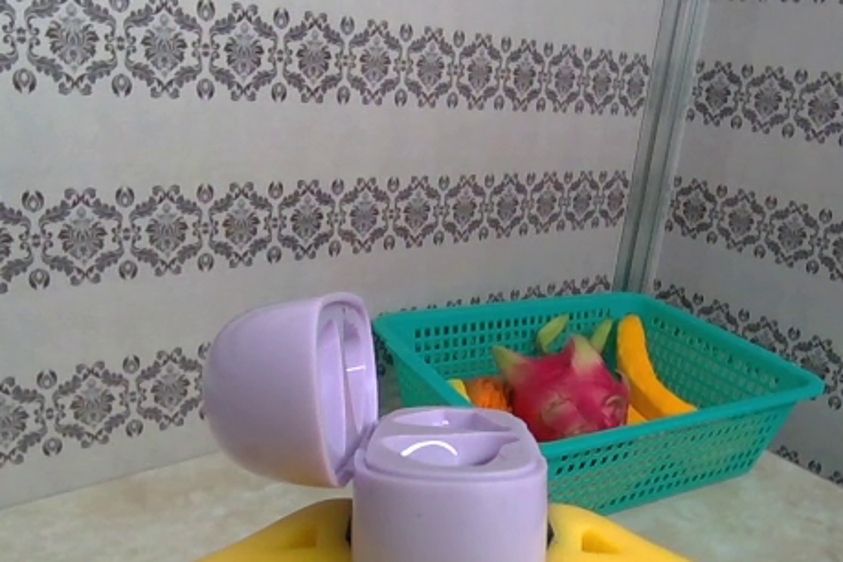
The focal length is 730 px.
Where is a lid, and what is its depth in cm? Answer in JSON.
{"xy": [287, 392], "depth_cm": 7.3}
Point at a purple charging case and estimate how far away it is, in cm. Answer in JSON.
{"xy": [441, 502], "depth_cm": 6.8}
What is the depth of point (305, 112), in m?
0.592
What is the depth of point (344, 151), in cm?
62.6
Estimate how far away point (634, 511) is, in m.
0.610
